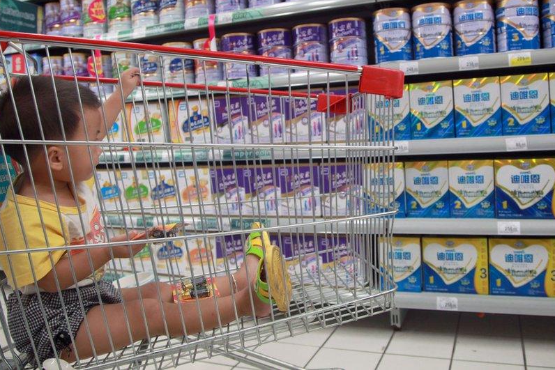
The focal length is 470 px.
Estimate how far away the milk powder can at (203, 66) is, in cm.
226.6
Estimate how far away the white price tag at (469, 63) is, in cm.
176.8
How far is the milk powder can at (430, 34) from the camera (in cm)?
186.1
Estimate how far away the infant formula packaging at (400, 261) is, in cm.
196.5
